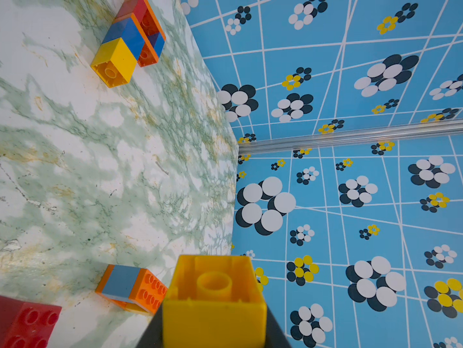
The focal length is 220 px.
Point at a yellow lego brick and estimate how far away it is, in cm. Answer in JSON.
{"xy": [214, 309], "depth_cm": 6.7}
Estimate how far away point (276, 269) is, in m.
0.761
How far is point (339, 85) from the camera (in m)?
0.669
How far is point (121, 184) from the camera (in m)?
0.298
